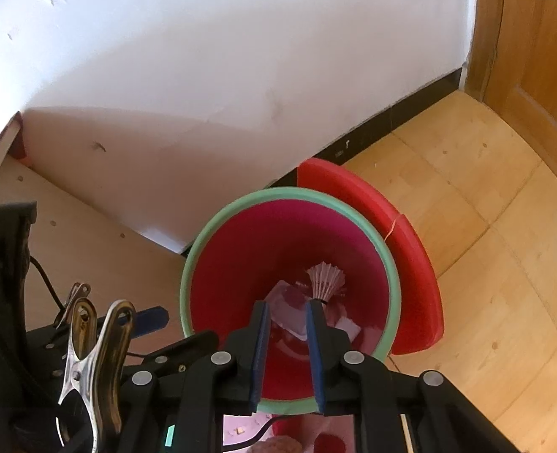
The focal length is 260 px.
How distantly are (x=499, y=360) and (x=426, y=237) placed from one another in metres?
0.491

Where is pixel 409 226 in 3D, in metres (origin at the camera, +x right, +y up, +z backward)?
(0.137, 0.001, -0.249)

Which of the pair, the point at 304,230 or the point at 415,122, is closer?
the point at 304,230

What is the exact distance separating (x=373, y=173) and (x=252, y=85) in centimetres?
53.0

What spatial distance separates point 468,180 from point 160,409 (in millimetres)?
1005

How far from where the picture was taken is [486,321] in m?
0.569

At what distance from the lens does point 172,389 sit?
2.53 inches

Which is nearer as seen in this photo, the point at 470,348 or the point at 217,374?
the point at 217,374

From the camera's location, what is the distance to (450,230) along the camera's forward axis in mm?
702

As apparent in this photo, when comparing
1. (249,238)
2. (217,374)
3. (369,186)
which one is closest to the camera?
(217,374)

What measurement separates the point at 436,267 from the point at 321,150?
0.501m

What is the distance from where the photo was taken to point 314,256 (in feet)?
1.377

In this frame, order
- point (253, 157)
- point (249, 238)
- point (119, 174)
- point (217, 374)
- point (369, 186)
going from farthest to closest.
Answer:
1. point (253, 157)
2. point (119, 174)
3. point (249, 238)
4. point (369, 186)
5. point (217, 374)

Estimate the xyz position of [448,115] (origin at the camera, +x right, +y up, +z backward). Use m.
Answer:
(0.692, 0.473, -0.834)

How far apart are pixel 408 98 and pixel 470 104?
0.394m

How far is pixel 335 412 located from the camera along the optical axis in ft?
0.196

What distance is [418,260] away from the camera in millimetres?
236

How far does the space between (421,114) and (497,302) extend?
763mm

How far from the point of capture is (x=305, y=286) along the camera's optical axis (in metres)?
0.460

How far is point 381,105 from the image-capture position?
723 mm

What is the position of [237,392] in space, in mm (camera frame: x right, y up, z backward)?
(-13, -48, -64)

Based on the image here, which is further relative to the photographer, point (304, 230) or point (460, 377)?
point (460, 377)

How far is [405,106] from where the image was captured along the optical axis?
791 millimetres
